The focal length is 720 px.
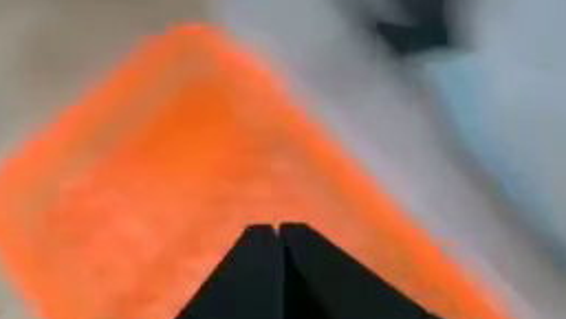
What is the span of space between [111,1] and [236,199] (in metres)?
0.12

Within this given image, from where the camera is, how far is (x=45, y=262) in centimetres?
29.7

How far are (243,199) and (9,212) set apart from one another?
101 millimetres

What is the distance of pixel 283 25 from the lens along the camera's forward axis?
34.3 cm

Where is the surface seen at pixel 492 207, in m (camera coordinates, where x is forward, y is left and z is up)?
(0.317, -0.088, -0.020)

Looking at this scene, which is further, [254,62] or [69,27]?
[69,27]

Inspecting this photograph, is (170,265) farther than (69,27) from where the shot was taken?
No

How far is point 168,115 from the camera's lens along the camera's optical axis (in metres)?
0.33

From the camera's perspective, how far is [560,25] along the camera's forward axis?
333 mm

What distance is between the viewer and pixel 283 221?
0.31 metres

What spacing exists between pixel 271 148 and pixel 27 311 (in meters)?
0.13

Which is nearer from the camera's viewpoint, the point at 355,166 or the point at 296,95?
the point at 355,166

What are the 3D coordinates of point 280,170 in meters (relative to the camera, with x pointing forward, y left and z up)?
(0.320, 0.002, -0.005)

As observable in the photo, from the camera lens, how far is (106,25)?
1.140 feet

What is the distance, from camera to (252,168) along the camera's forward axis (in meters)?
0.32

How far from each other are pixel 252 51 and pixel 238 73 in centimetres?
2.8

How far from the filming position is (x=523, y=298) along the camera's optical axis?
0.30 m

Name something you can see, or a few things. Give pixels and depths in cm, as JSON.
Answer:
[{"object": "orange panel", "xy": [155, 194], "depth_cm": 31.8}]
